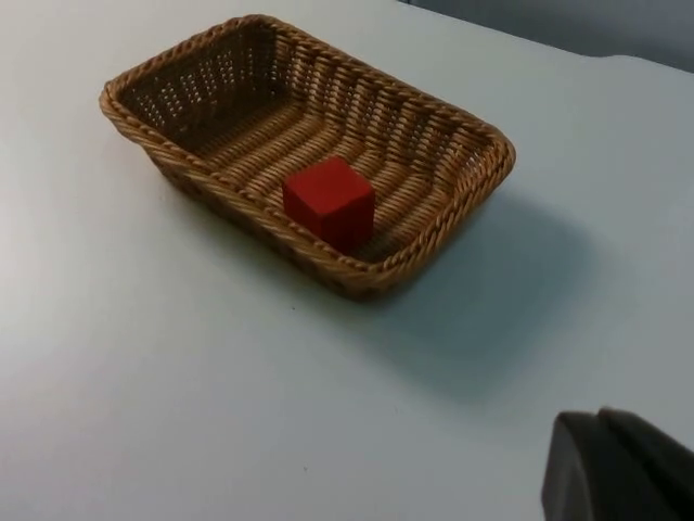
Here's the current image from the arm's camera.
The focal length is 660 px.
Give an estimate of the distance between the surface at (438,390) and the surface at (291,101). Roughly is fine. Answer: 34 centimeters or so.
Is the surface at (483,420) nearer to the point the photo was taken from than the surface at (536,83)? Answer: yes
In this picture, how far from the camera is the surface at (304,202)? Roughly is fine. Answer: Approximately 47 centimeters.
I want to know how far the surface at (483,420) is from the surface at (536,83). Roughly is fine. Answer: 41 centimeters or so.
